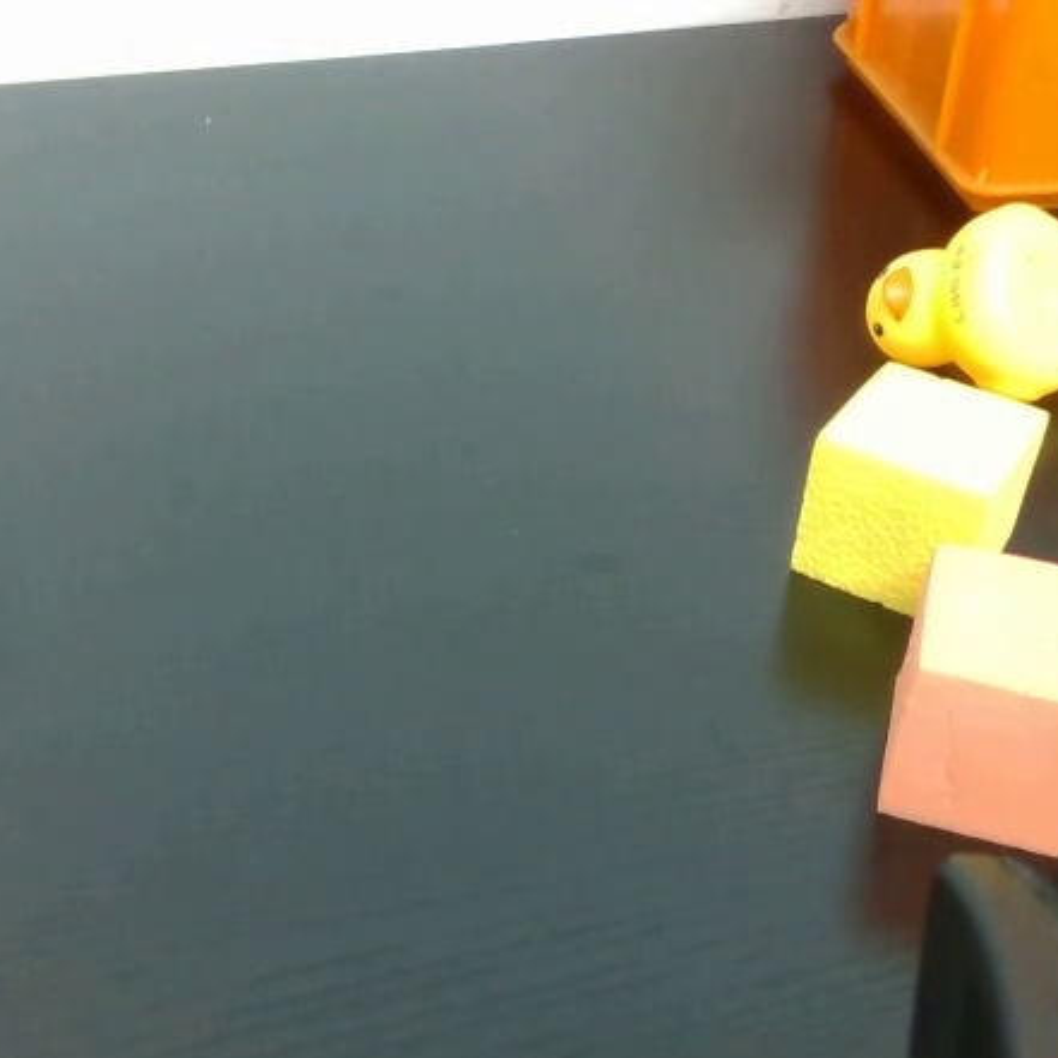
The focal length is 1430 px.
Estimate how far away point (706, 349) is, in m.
0.361
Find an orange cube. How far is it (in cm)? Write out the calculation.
Position in the image: (1020, 684)
Endpoints: (989, 838), (1052, 565)
Apparent size = √((1052 - 989)² + (838 - 565)²) = 280 px
True size ≈ 4.7 cm
Depth = focal length × true size / apparent size = 1430 × 4.7 / 280 = 24.0 cm
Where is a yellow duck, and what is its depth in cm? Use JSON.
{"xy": [1004, 301], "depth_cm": 31.9}
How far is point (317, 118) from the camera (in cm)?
47.3
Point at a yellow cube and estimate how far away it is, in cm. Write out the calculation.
Position in the image: (924, 457)
Endpoints: (875, 601), (949, 380)
Apparent size = √((949 - 875)² + (601 - 380)²) = 233 px
True size ≈ 4.7 cm
Depth = focal length × true size / apparent size = 1430 × 4.7 / 233 = 28.8 cm
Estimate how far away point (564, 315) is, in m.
0.375
